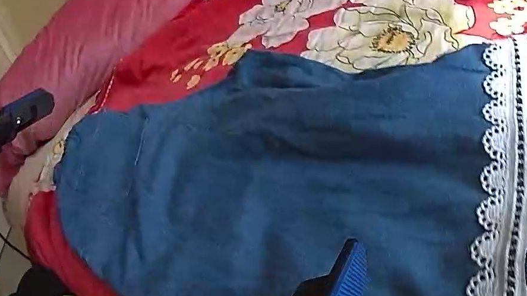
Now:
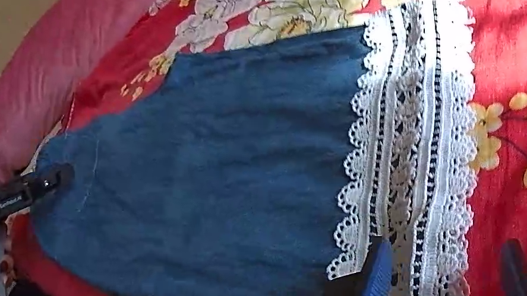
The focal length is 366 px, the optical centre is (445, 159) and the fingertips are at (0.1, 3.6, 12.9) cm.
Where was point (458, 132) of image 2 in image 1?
out of view
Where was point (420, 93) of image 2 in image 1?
out of view
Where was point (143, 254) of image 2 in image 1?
[202, 272]
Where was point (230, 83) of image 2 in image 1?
[327, 96]
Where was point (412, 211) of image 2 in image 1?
out of view
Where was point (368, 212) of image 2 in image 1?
[506, 266]
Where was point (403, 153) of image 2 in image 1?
out of view
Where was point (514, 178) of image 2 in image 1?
out of view
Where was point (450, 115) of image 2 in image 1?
out of view
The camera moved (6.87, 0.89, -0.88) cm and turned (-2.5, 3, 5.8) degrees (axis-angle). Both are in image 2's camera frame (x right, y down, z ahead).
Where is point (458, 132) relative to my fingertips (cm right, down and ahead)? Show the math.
In image 1: out of view, so can't triangulate
Estimated depth ≈ 17.8 cm
Right of the camera = (x − centre x) × depth / focal length = (458 − 445) × 17.8 / 366 = 0.6 cm
Down from the camera = (y − centre y) × depth / focal length = (132 − 159) × 17.8 / 366 = -1.3 cm
From the fingertips = (right, down, depth) − fingertips = (0.6, -1.3, 17.8) − (0.1, 3.6, 12.9) = (0.5, -4.9, 4.9) cm
Between the fingers? no
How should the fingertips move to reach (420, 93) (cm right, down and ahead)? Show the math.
In image 1: out of view, so can't triangulate
Estimated depth ≈ 18.9 cm
Right of the camera = (x − centre x) × depth / focal length = (420 − 445) × 18.9 / 366 = -1.3 cm
Down from the camera = (y − centre y) × depth / focal length = (93 − 159) × 18.9 / 366 = -3.4 cm
From the fingertips = (right, down, depth) − fingertips = (-1.3, -3.4, 18.9) − (0.1, 3.6, 12.9) = (-1.4, -7.0, 6.0) cm
Between the fingers? no
